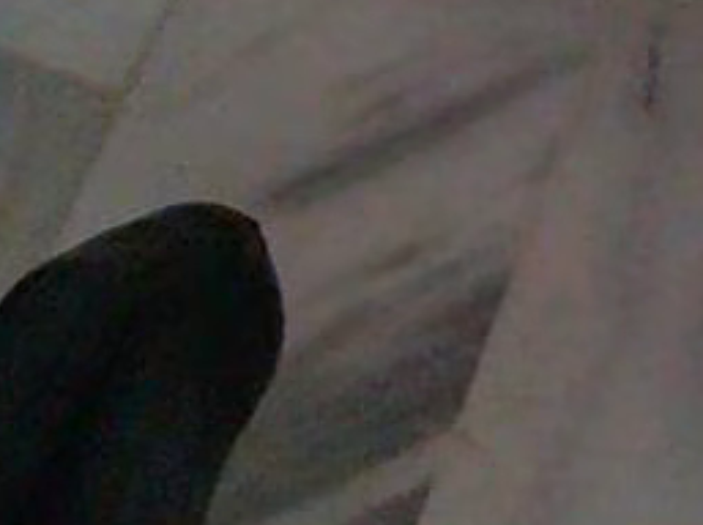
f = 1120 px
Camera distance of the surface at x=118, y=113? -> about 815 mm
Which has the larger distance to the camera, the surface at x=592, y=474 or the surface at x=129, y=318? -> the surface at x=592, y=474
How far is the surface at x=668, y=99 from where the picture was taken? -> about 695 mm
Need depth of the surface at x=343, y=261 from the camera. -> about 735 mm
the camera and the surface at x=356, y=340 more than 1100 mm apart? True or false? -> false
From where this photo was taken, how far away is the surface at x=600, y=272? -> about 682 mm
